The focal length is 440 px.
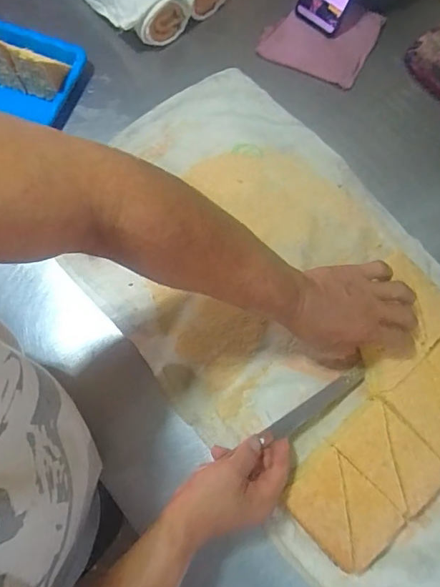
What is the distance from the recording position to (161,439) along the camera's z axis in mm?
565

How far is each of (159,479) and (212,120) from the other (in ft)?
1.675

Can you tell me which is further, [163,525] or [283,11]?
[283,11]

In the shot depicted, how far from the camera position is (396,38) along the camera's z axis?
2.246ft

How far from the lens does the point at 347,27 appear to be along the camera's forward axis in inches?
27.37

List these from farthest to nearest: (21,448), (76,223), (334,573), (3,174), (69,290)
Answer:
(69,290), (334,573), (21,448), (76,223), (3,174)

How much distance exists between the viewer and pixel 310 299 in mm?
463

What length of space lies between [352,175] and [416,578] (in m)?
0.508

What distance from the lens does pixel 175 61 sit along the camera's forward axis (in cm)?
71.5

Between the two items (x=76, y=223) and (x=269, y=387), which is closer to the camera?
(x=76, y=223)

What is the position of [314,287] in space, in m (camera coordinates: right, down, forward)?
(0.100, -0.007, 0.465)

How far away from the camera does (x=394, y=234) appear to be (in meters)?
0.611

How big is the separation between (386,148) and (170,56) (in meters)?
0.384

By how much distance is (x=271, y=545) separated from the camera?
1.740ft

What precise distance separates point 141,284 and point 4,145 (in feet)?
1.215

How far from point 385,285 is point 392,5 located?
1.715 feet

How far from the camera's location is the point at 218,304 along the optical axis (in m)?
0.594

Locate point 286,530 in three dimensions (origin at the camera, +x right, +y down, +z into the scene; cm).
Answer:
(7.6, 27.0, 51.6)

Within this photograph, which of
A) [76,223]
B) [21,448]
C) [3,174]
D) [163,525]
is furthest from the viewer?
[163,525]

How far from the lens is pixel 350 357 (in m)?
0.556

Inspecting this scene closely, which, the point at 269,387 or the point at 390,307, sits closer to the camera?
the point at 390,307

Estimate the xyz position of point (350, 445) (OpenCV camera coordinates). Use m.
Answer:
(0.149, 0.173, 0.510)

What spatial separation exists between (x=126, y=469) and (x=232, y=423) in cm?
14.3
